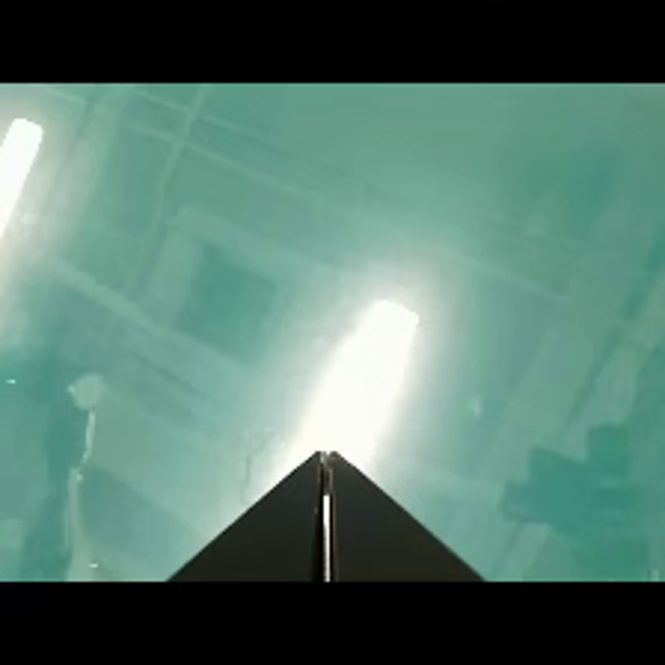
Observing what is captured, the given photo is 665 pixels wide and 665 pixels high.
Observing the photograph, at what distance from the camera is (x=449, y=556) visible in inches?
4.44

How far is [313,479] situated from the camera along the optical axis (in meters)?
0.147

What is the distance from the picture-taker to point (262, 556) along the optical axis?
0.111 m

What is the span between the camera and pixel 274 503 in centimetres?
13.3

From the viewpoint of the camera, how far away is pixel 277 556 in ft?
0.365

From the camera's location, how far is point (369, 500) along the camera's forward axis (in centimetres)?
13.5

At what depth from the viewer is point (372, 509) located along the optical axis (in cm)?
13.1

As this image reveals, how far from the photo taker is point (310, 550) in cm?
12.0
